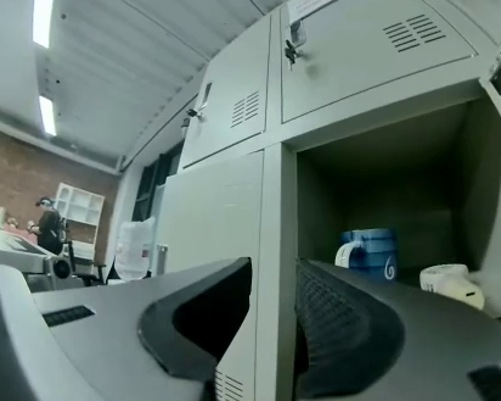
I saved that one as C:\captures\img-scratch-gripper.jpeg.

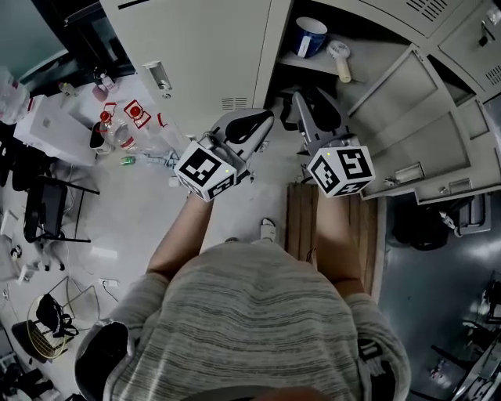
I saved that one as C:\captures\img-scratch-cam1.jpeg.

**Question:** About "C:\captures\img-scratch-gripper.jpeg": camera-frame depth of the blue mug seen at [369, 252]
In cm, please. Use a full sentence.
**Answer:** The camera is 18.9 cm from the blue mug seen at [369, 252].

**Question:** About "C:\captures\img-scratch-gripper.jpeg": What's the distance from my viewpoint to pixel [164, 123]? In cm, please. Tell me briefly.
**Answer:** About 230.5 cm from the camera.

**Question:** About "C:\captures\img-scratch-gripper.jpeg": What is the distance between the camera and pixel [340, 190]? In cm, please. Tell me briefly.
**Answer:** Pixel [340, 190] sits about 51.7 cm away.

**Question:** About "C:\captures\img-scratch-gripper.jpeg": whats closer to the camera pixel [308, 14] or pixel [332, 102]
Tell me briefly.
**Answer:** Pixel [332, 102] is the nearer one.

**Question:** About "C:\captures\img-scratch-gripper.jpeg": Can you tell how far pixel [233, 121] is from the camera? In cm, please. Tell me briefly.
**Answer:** Maybe 33.0 cm.

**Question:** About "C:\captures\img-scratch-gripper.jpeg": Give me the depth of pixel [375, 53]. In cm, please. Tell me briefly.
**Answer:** Estimated at 15.3 cm.

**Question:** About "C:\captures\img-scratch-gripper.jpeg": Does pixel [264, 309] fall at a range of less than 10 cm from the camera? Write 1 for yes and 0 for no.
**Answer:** 0

